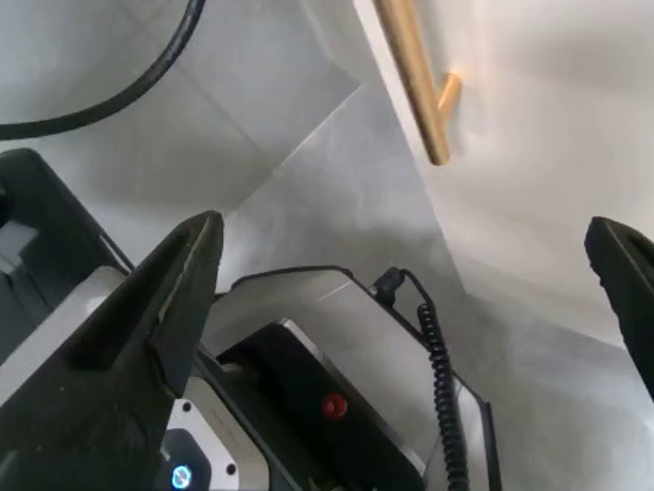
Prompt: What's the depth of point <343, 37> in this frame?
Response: About 87.1 centimeters

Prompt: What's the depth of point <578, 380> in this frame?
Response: About 68.2 centimeters

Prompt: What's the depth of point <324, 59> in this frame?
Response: About 88.5 centimeters

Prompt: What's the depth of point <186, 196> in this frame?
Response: About 91.3 centimeters

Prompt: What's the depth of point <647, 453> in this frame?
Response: About 62.3 centimeters

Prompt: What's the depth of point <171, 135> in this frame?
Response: About 81.2 centimeters

